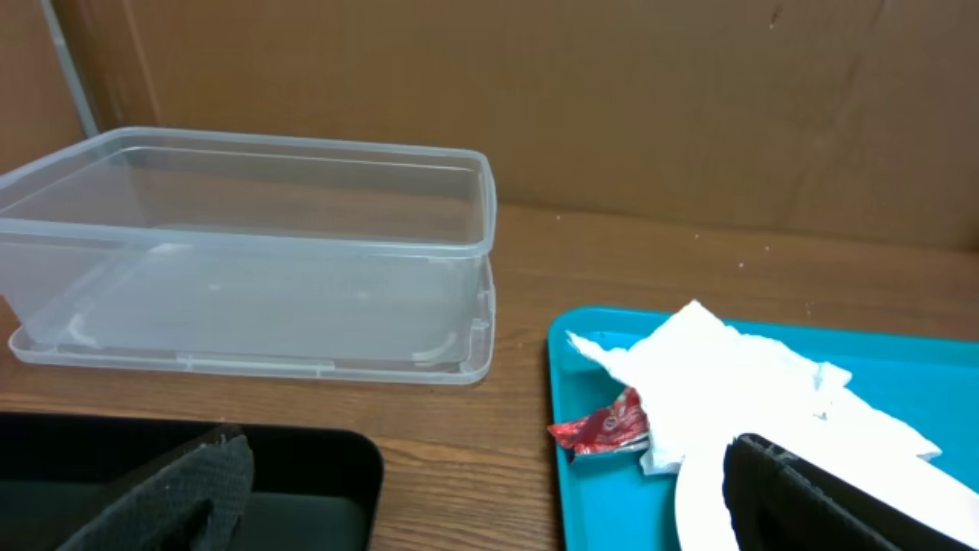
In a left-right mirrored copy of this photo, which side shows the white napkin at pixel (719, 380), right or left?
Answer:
Left
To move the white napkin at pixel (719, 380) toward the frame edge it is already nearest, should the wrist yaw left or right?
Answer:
Left
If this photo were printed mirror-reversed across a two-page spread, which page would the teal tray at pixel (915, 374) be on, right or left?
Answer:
Left
